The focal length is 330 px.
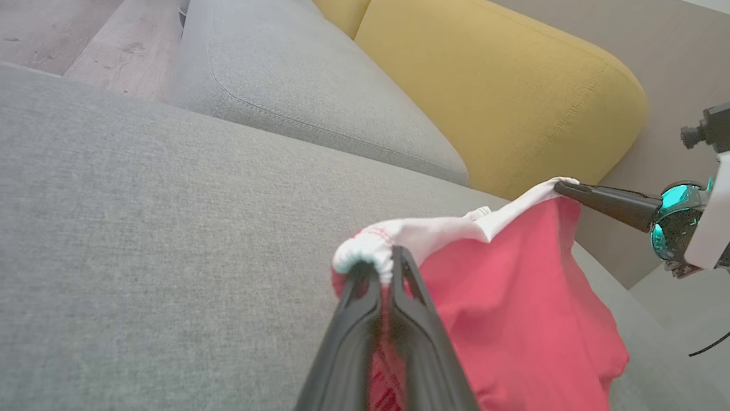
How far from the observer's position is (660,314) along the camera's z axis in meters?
0.81

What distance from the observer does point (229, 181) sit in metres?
0.23

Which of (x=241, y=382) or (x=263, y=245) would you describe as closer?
(x=241, y=382)

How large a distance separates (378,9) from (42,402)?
5.093 ft

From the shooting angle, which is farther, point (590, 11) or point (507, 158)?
point (590, 11)

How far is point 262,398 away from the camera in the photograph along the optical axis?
12.6cm

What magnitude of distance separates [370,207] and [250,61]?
15.87 inches

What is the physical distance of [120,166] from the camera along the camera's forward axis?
0.633ft

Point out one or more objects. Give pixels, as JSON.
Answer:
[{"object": "garment", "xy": [525, 324]}]

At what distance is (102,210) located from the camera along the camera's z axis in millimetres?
162

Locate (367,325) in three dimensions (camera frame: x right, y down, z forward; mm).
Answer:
(1, 27, 73)

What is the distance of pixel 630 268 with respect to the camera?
2.573 feet

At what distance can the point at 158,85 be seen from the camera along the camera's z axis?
1.08m

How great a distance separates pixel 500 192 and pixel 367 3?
117.4cm

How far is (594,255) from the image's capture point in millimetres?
811

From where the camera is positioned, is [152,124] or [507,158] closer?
[152,124]

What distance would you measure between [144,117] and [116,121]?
0.92 inches

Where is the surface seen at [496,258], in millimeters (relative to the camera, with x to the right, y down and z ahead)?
(87, 35, 211)
